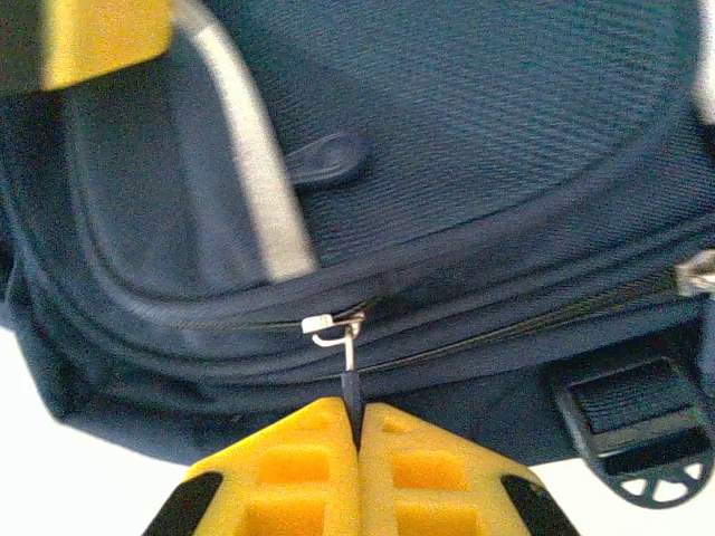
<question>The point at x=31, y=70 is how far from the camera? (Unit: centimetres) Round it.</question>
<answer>9</answer>
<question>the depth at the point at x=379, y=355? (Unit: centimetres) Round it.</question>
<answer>12</answer>
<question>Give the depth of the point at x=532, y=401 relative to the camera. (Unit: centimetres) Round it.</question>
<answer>12</answer>
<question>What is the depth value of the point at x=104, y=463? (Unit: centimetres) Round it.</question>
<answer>19</answer>
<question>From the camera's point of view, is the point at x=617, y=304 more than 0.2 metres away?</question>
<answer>No.</answer>
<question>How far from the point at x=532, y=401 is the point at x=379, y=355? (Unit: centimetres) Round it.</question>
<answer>4</answer>
